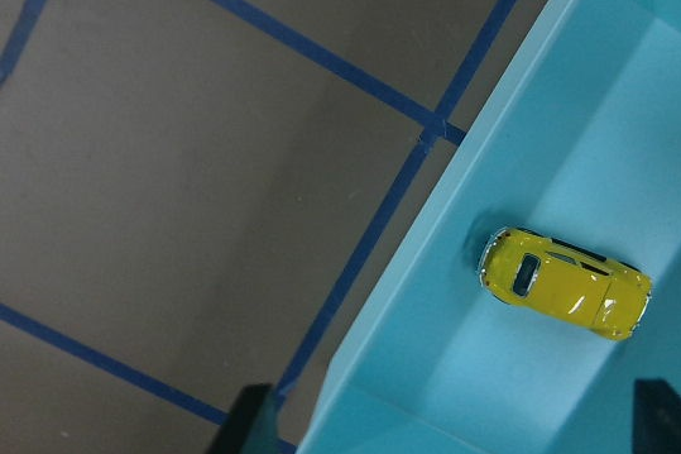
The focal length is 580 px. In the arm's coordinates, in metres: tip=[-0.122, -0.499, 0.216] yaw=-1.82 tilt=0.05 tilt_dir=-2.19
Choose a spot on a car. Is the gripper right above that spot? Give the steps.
Car: pixel (590, 290)
Going straight down, the gripper lands at: (412, 241)
Gap right in the image: about 0.104 m
Gap up in the image: about -0.027 m
Image right, in the arm's axes = (cos(yaw), sin(yaw)) = (cos(-1.82), sin(-1.82)) = (-0.247, -0.969)
Image up, in the arm's axes = (-sin(yaw), cos(yaw)) = (0.969, -0.247)
Move = gap right * image right + gap up * image up = 0.104 * (-0.247, -0.969) + (-0.027) * (0.969, -0.247) = (-0.052, -0.094) m
Goal = tip + move = (-0.122, -0.499) + (-0.052, -0.094) = (-0.174, -0.593) m
Length of the move = sqrt((-0.052)^2 + (-0.094)^2) = 0.107 m
Lined up (within 0.02 m)? 0.107 >= 0.02, so no
